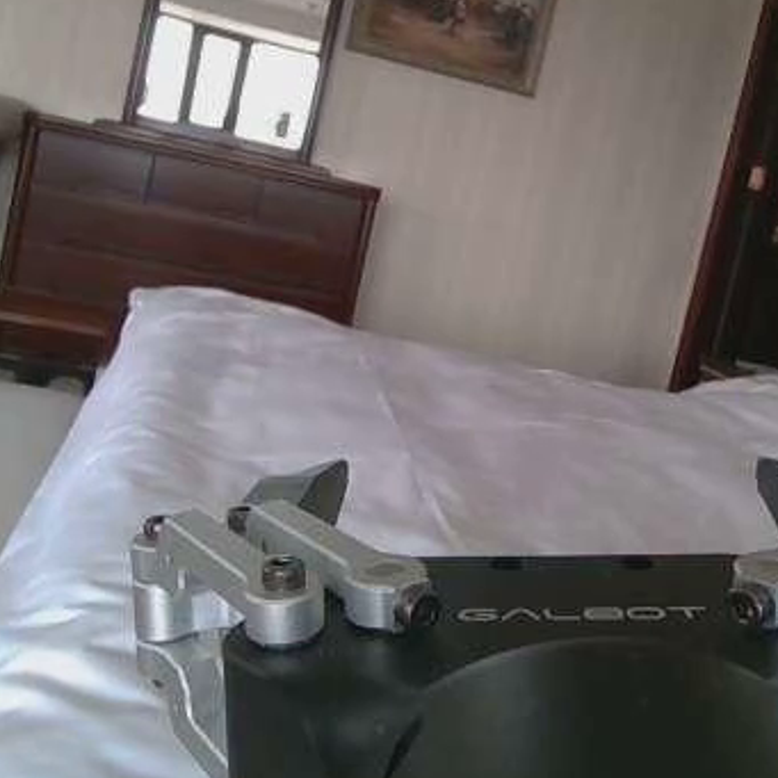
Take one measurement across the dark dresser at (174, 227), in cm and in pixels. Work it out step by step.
Physical span ≈ 114.3 cm
Edge pixels: (15, 194), (361, 267)
Apparent span = √((361 - 15)² + (267 - 194)²) = 354 px
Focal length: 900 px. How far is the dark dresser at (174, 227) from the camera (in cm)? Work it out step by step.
Distance from the camera = focal length × physical span / apparent span = 900 × 114.3 / 354 = 290.6 cm
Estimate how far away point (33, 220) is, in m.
2.901
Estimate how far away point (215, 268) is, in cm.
308.5
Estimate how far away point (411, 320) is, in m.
3.812
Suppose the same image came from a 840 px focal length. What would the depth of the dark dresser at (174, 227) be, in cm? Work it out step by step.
Distance from the camera = focal length × physical span / apparent span = 840 × 114.3 / 354 = 271.2 cm
